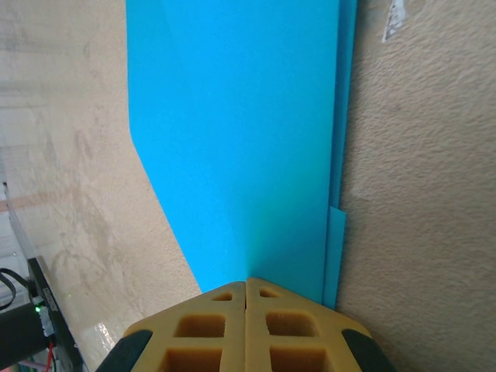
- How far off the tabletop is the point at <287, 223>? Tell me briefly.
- It's 0.0 centimeters up.
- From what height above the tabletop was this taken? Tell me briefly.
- The camera is at 6.0 centimeters.
